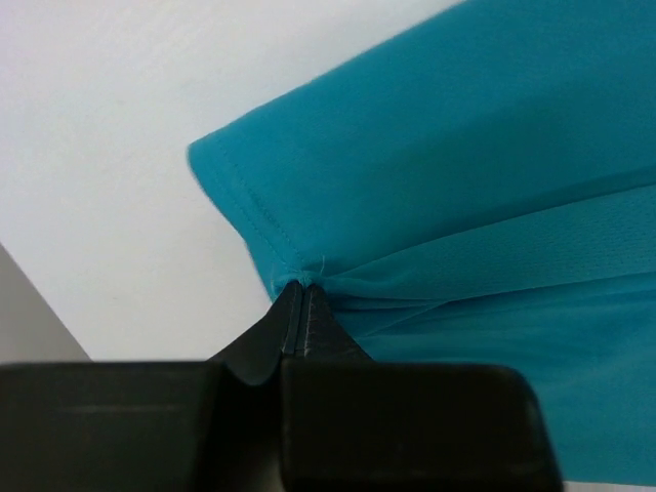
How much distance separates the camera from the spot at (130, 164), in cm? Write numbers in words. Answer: Twenty centimetres.
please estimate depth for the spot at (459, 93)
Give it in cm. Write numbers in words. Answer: Thirteen centimetres.
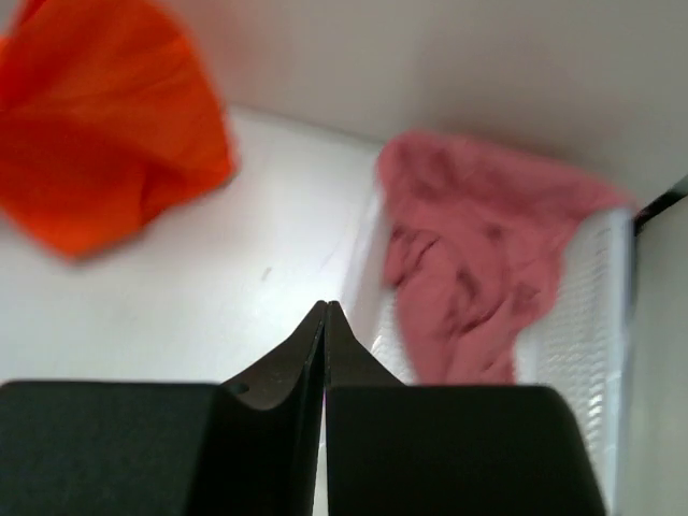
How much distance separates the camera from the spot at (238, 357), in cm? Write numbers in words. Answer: Forty-seven centimetres.
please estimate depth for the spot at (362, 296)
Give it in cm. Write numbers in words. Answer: Forty-one centimetres.
